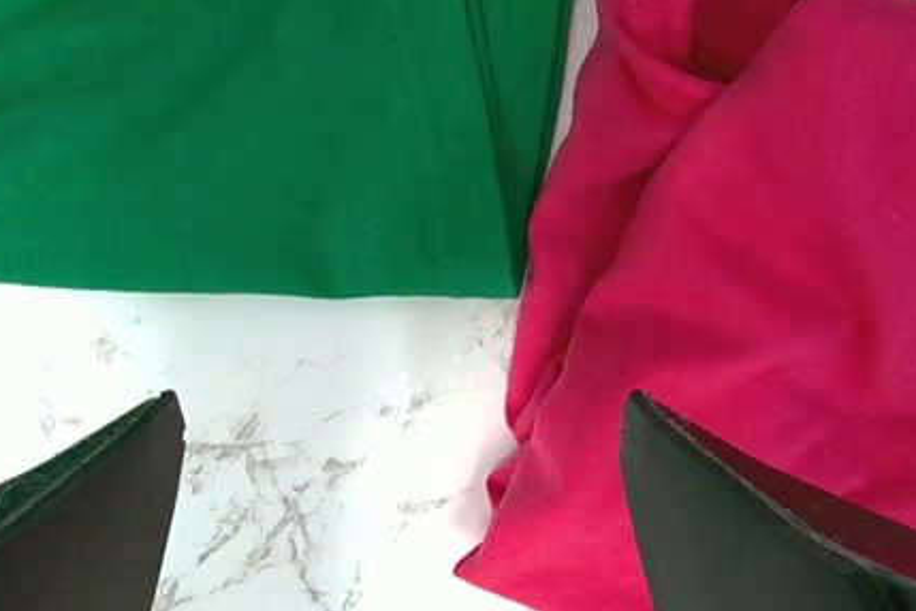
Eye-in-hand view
- the green t-shirt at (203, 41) distance from lens: 8.7 inches
- the green t-shirt offset from gripper (L/R): 2.0 inches left
